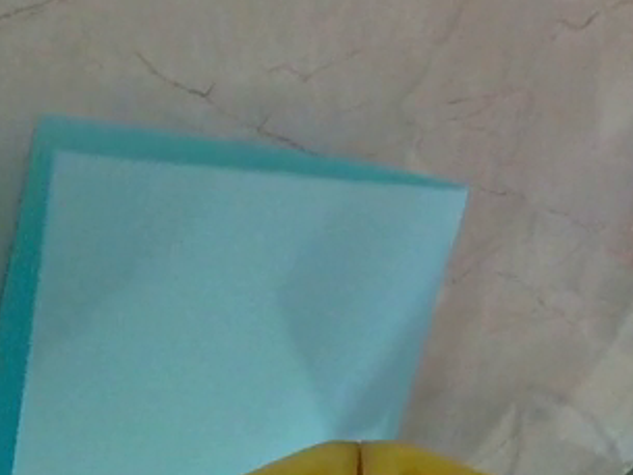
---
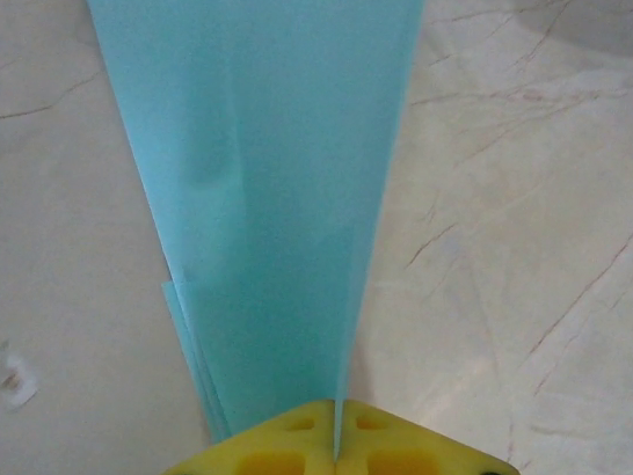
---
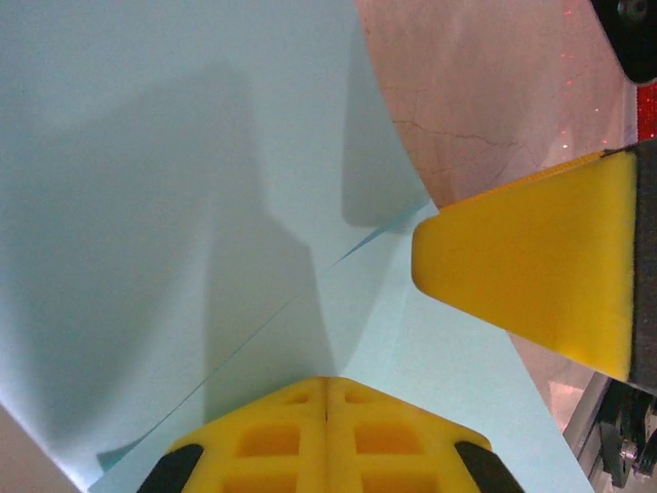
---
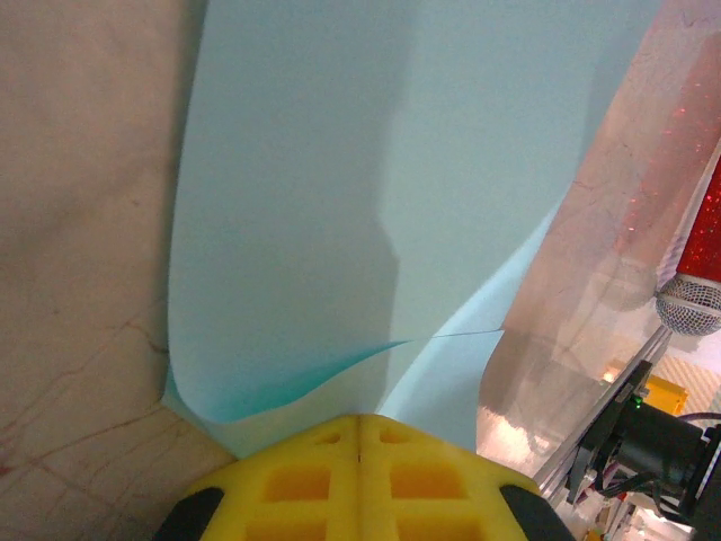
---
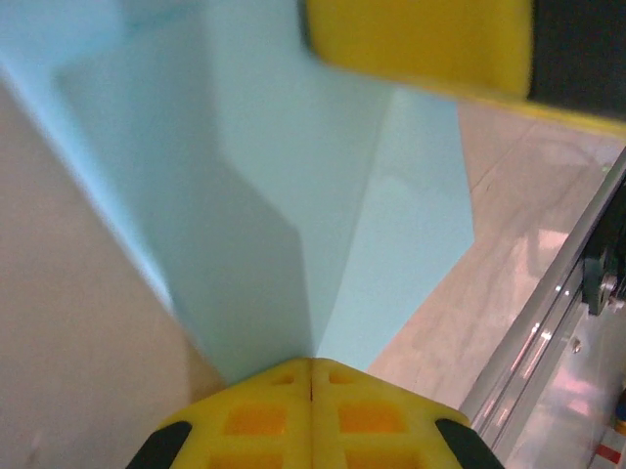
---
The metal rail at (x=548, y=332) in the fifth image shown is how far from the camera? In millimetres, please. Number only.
237

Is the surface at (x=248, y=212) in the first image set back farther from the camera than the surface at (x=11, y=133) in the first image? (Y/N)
Y

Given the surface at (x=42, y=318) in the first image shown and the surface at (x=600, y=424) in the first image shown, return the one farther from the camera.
surface at (x=600, y=424) in the first image shown

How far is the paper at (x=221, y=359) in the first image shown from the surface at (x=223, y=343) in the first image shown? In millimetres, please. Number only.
3

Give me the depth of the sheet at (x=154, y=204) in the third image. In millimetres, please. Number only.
68

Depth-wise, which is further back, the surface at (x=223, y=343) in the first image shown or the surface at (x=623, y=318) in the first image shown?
surface at (x=623, y=318) in the first image shown

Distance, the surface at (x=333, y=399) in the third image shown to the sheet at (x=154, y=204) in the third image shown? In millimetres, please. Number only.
49

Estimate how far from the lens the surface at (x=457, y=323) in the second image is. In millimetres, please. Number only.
109

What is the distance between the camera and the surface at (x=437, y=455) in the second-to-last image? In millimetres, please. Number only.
72

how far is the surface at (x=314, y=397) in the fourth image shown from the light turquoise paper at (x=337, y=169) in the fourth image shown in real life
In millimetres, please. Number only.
41

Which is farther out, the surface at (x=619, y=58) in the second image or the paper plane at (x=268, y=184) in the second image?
surface at (x=619, y=58) in the second image

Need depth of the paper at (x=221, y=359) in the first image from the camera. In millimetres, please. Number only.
151

